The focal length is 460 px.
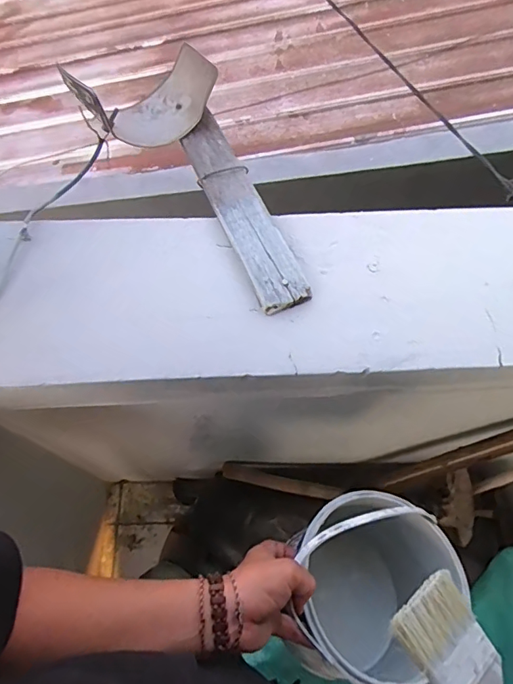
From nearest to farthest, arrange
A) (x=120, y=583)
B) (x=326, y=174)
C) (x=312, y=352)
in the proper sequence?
(x=120, y=583)
(x=312, y=352)
(x=326, y=174)

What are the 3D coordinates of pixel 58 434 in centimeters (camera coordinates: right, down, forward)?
(-40.5, 18.6, 94.8)

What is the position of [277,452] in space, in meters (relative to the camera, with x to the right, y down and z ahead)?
(0.052, 0.276, 1.191)

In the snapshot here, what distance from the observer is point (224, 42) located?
2.361 meters

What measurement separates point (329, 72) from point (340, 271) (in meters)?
2.092

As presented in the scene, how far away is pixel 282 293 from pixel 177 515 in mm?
972

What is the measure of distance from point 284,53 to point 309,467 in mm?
2122

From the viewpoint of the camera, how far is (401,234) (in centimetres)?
57.4

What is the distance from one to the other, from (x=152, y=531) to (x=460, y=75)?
7.277ft

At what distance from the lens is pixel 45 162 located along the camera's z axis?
221.2cm

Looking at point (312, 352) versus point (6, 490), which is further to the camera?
point (6, 490)

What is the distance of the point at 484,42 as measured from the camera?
2117 mm

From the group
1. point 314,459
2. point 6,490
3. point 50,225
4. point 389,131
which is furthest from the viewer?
point 389,131

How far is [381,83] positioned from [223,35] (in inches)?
38.36

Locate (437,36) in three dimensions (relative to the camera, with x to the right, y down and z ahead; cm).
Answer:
(90.3, -152.2, 220.4)

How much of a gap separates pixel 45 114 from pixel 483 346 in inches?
101.93

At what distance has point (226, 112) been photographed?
6.793 feet

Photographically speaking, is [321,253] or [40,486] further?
[40,486]

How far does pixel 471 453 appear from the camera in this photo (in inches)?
36.92

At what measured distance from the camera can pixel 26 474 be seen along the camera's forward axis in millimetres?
960

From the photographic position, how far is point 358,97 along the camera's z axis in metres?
2.101

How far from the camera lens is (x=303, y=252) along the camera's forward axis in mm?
559

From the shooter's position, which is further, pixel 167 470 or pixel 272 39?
pixel 272 39
